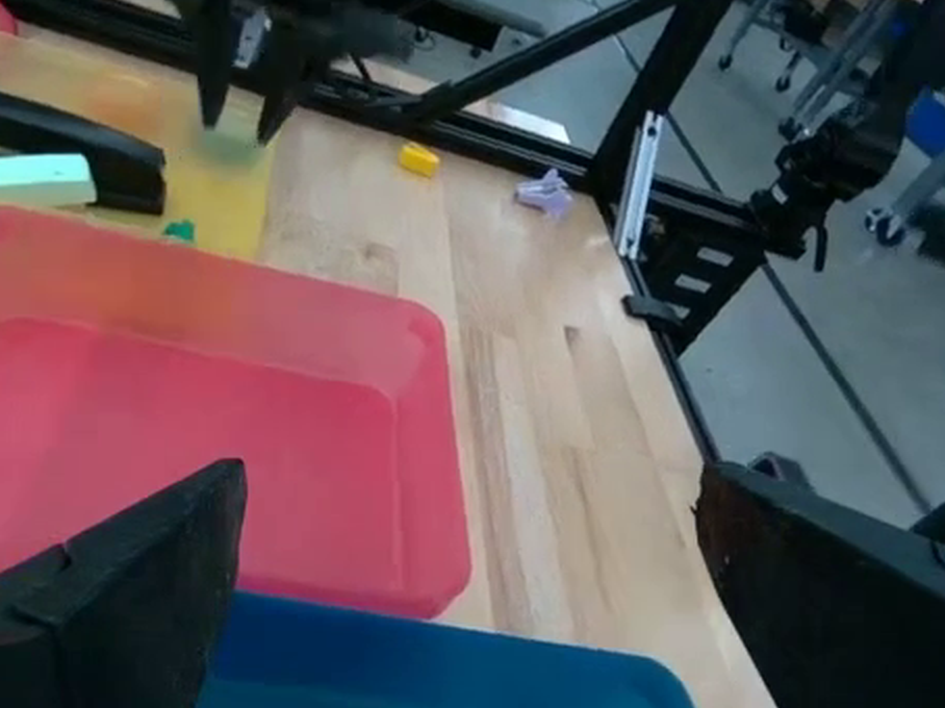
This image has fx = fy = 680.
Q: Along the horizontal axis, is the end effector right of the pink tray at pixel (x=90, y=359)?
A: yes
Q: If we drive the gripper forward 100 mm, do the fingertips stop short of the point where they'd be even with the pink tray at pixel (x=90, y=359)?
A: yes
